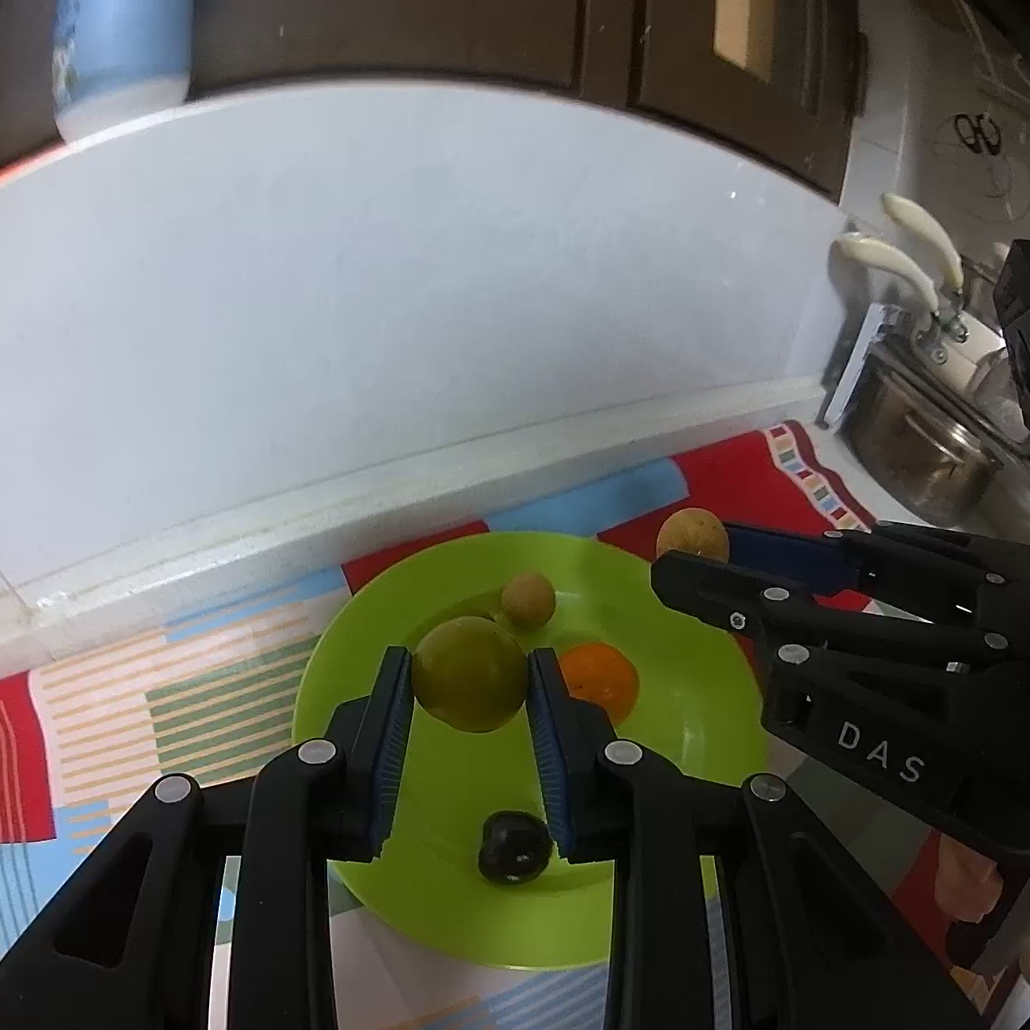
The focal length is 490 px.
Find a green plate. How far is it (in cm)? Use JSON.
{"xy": [681, 738], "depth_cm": 20.3}
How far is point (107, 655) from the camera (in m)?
0.20
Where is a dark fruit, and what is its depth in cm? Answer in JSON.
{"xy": [513, 848], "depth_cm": 15.0}
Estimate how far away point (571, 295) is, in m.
0.23
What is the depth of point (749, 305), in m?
0.29
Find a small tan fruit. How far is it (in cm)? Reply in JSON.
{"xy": [528, 600], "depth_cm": 23.6}
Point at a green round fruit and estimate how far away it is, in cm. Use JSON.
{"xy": [469, 672], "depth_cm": 10.1}
